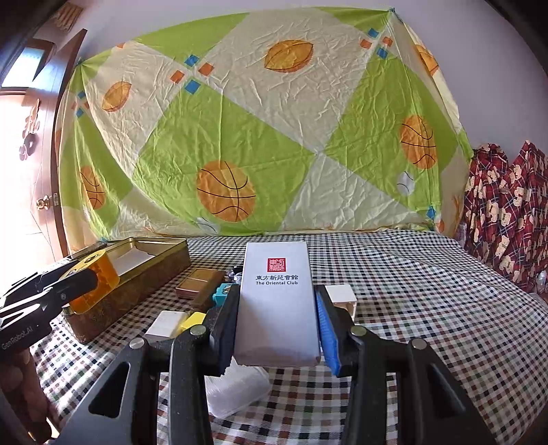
required jaw opening for the white box near 276,328: 1.5 inches
the white box near 276,328 distance from viewpoint: 3.7 inches
